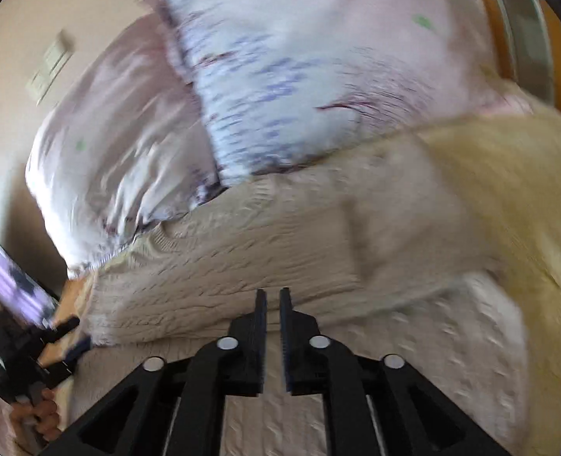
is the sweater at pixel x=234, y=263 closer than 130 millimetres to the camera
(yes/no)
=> no
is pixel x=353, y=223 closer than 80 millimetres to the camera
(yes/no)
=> no
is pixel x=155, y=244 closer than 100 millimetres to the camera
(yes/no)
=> no
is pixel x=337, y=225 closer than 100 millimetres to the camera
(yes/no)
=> no
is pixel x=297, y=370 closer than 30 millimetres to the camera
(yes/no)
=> no
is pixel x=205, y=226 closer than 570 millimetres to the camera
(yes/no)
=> yes
